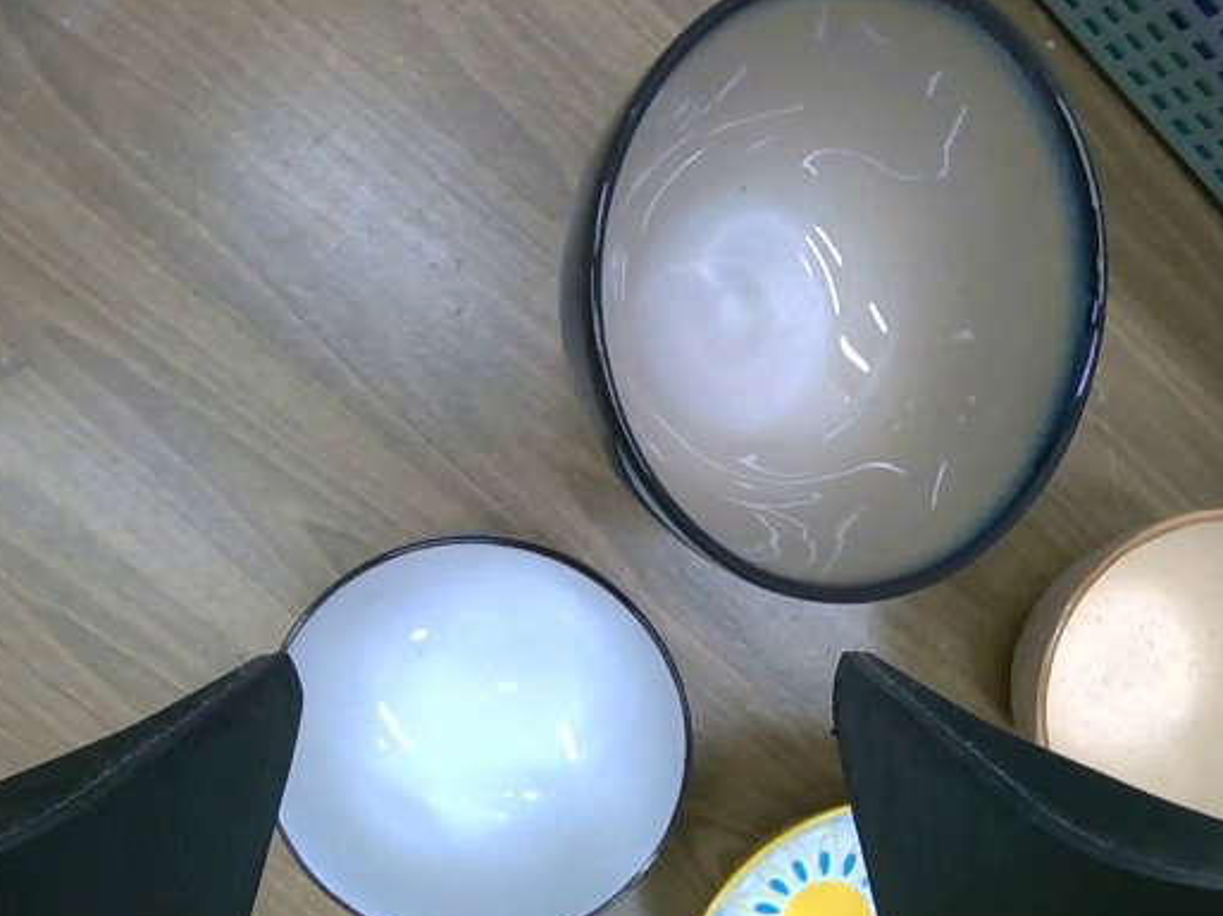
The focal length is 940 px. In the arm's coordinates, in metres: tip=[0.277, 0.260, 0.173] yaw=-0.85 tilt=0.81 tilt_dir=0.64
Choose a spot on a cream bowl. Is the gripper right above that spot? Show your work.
Cream bowl: at (1183, 661)
Going straight down, the gripper lands at: (539, 591)
Offset right in the image ≈ 0.220 m
Offset up in the image ≈ -0.030 m
Image right, in the arm's axes = (cos(yaw), sin(yaw)) = (cos(-0.85), sin(-0.85)) = (0.660, -0.751)
Image up, in the arm's axes = (-sin(yaw), cos(yaw)) = (0.751, 0.660)
Move = offset right × image right + offset up × image up = 0.220 × (0.660, -0.751) + (-0.030) × (0.751, 0.660) = (0.123, -0.185) m
Target = tip + move = (0.277, 0.260) + (0.123, -0.185) = (0.400, 0.075) m
Distance to move = √(0.123² + (-0.185)²) = 0.222 m
Lined up (within 0.02 m)? 0.222 ≥ 0.02, so no
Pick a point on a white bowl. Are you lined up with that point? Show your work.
White bowl: at (489, 764)
Going straight down, the gripper lands at: (539, 591)
Offset right in the image ≈ -0.015 m
Offset up in the image ≈ -0.058 m
Image right, in the arm's axes = (cos(yaw), sin(yaw)) = (cos(-0.85), sin(-0.85)) = (0.660, -0.751)
Image up, in the arm's axes = (-sin(yaw), cos(yaw)) = (0.751, 0.660)
Move = offset right × image right + offset up × image up = -0.015 × (0.660, -0.751) + (-0.058) × (0.751, 0.660) = (-0.053, -0.027) m
Target = tip + move = (0.277, 0.260) + (-0.053, -0.027) = (0.224, 0.233) m
Distance to move = √((-0.053)² + (-0.027)²) = 0.059 m
Lined up (within 0.02 m)? 0.059 ≥ 0.02, so no
